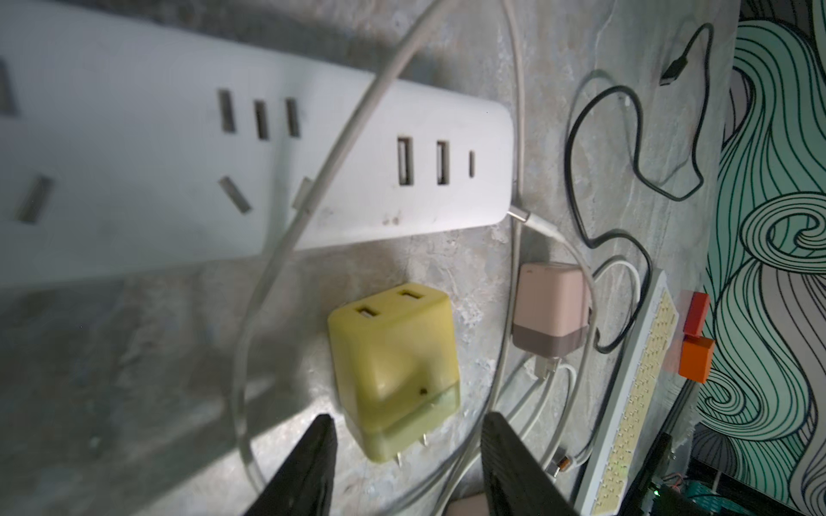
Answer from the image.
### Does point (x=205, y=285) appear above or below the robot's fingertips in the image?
Above

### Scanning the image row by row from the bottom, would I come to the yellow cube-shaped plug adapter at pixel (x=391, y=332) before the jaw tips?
No

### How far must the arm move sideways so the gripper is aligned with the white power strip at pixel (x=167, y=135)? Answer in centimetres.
Left by 4.6 centimetres

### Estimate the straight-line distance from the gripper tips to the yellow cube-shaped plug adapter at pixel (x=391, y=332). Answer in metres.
0.031 metres

